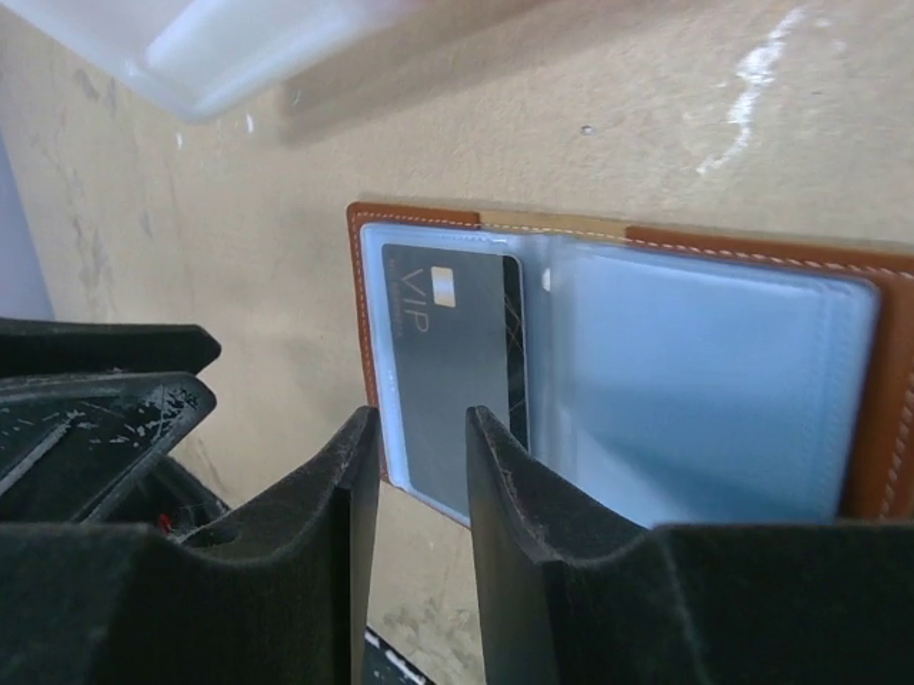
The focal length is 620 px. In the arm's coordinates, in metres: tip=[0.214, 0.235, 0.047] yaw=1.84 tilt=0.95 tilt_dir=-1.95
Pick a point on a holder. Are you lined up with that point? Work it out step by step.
Holder: at (911, 370)
Going straight down, the gripper lands at: (499, 383)
Gap right in the image ~ 0.085 m
Gap up in the image ~ 0.031 m
Image right, in the arm's axes = (cos(yaw), sin(yaw)) = (cos(1.84), sin(1.84)) = (-0.266, 0.964)
Image up, in the arm's axes = (-sin(yaw), cos(yaw)) = (-0.964, -0.266)
Move = gap right * image right + gap up * image up = 0.085 * (-0.266, 0.964) + 0.031 * (-0.964, -0.266) = (-0.052, 0.074) m
New position = tip + move = (0.214, 0.235) + (-0.052, 0.074) = (0.162, 0.309) m
Length of the move = sqrt((-0.052)**2 + 0.074**2) = 0.090 m
Lined up (within 0.02 m)? 0.090 >= 0.02, so no
